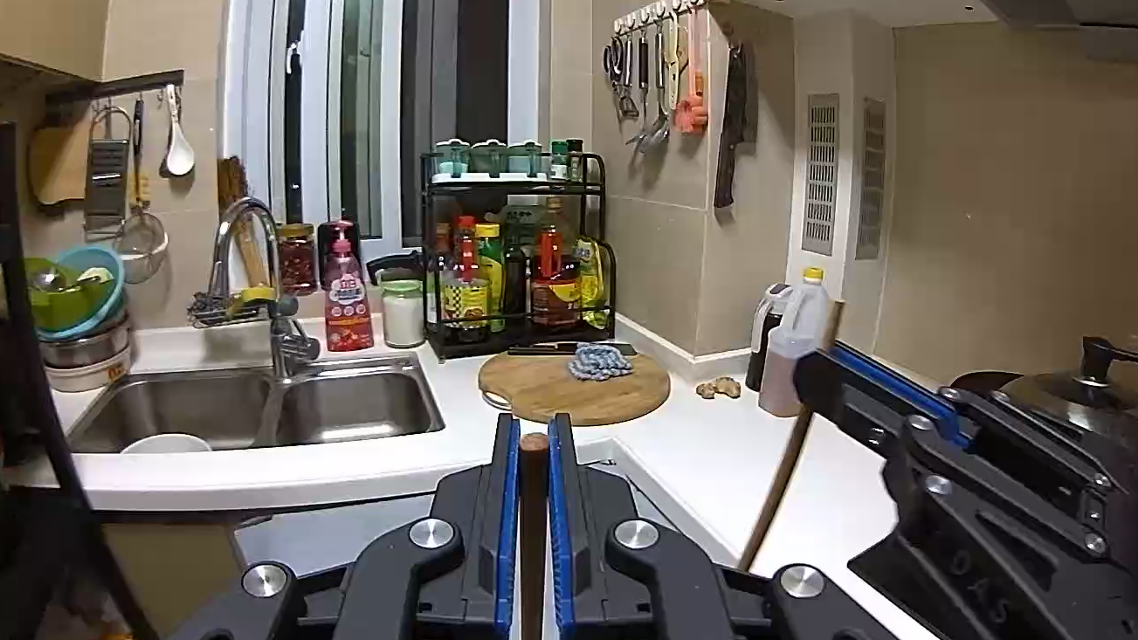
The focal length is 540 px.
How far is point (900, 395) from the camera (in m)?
0.125
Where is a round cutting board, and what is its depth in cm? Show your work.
Pixel: (536, 386)
Edges: (481, 389), (669, 390)
Apparent size = √((669 - 481)² + (390 - 389)²) = 188 px
Actual size ≈ 33.2 cm
Distance from the camera = focal length · actual size / apparent size = 540 · 33.2 / 188 = 95.4 cm
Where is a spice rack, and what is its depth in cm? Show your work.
Pixel: (479, 192)
Edges: (421, 255), (613, 253)
Apparent size = √((613 - 421)² + (255 - 253)²) = 192 px
Actual size ≈ 42.5 cm
Distance from the camera = focal length · actual size / apparent size = 540 · 42.5 / 192 = 119.5 cm
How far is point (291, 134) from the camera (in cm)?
116.5
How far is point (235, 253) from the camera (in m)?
1.095
